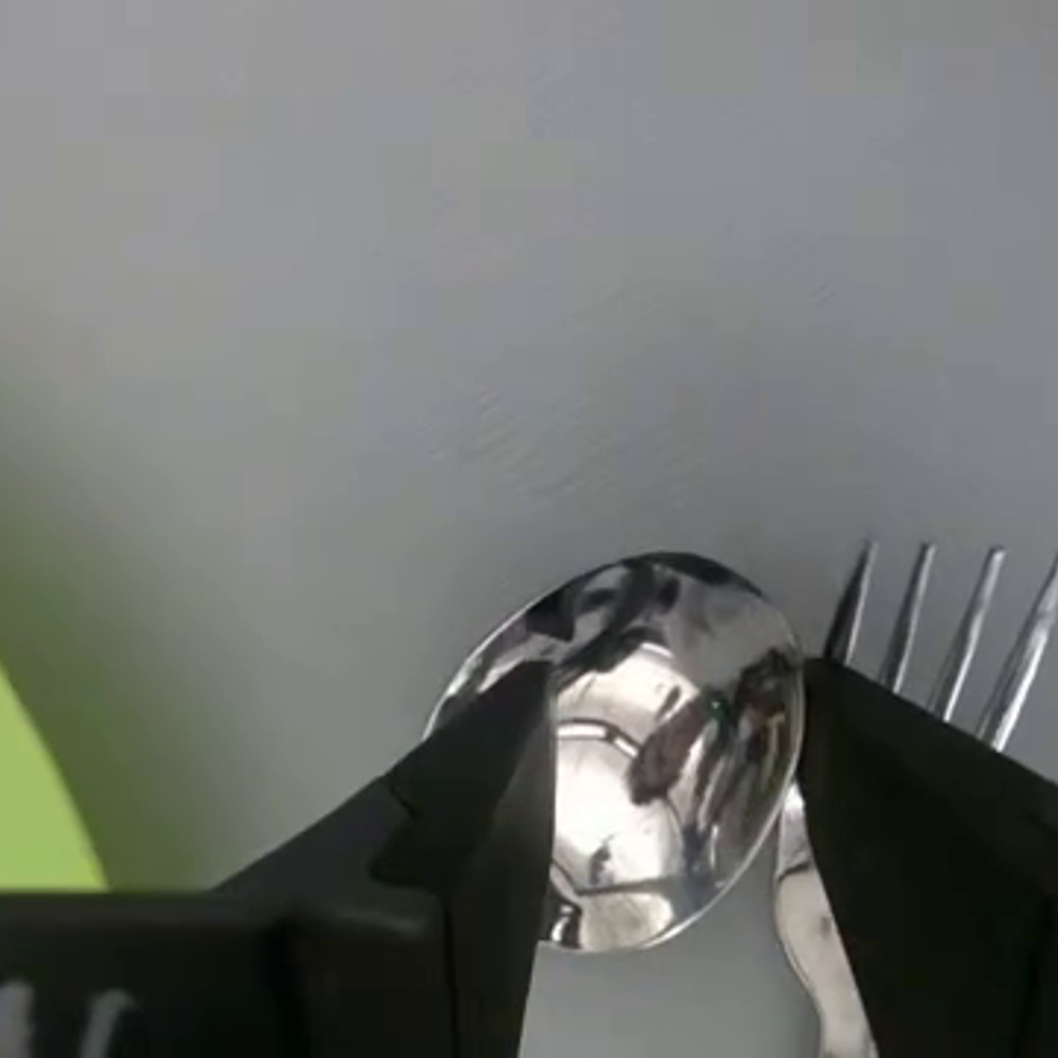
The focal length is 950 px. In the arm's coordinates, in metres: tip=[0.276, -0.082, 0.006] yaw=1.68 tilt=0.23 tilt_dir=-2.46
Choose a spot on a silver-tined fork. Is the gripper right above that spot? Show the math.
Silver-tined fork: at (965, 633)
Going straight down, the gripper lands at: (671, 685)
Offset right in the image ≈ 0.036 m
Offset up in the image ≈ 0.005 m
Image right, in the arm's axes = (cos(yaw), sin(yaw)) = (cos(1.68), sin(1.68)) = (-0.109, 0.994)
Image up, in the arm's axes = (-sin(yaw), cos(yaw)) = (-0.994, -0.109)
Move = offset right × image right + offset up × image up = 0.036 × (-0.109, 0.994) + 0.005 × (-0.994, -0.109) = (-0.009, 0.035) m
Goal = tip + move = (0.276, -0.082) + (-0.009, 0.035) = (0.267, -0.047) m
Length of the move = √((-0.009)² + 0.035²) = 0.036 m
Lined up (within 0.02 m)? 0.036 ≥ 0.02, so no
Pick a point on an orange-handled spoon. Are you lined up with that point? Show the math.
Orange-handled spoon: at (633, 739)
Going straight down, the gripper lands at: (671, 685)
Offset right in the image ≈ -0.005 m
Offset up in the image ≈ -0.007 m
Image right, in the arm's axes = (cos(yaw), sin(yaw)) = (cos(1.68), sin(1.68)) = (-0.109, 0.994)
Image up, in the arm's axes = (-sin(yaw), cos(yaw)) = (-0.994, -0.109)
Move = offset right × image right + offset up × image up = -0.005 × (-0.109, 0.994) + (-0.007) × (-0.994, -0.109) = (0.008, -0.004) m
Goal = tip + move = (0.276, -0.082) + (0.008, -0.004) = (0.284, -0.086) m
Length of the move = √(0.008² + (-0.004)²) = 0.009 m
Lined up (within 0.02 m)? 0.009 < 0.02, so yes
